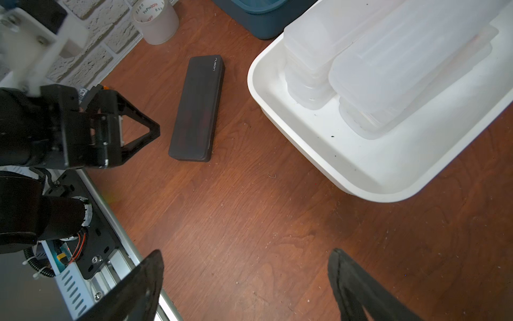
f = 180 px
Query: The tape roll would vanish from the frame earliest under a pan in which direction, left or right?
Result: right
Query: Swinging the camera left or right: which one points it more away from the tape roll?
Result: right
